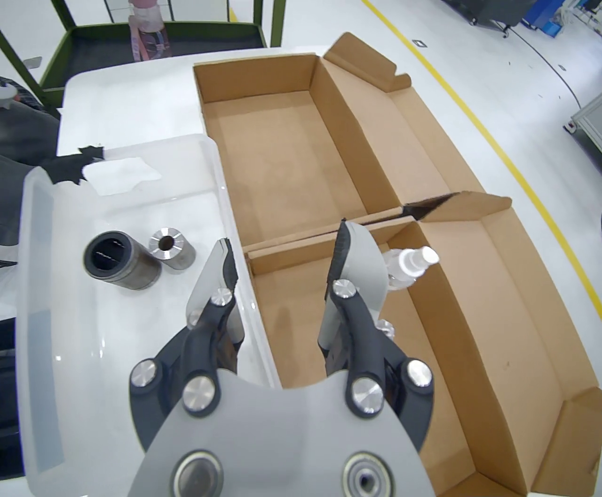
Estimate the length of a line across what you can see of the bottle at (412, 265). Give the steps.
Real span ~ 3.1 cm
Opposite edges: (409, 248), (415, 281)
Span in pixels = sqrt((415 - 409)**2 + (281 - 248)**2) = 34 px
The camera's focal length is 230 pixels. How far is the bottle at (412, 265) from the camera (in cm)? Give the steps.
Depth = focal length * real span / span in pixels = 230 * 3.1 / 34 = 21.0 cm
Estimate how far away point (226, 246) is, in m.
0.11
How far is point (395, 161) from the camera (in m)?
0.33
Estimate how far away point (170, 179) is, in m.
0.29
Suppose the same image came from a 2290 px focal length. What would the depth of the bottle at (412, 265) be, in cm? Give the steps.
Depth = focal length * real span / span in pixels = 2290 * 3.1 / 34 = 208.8 cm
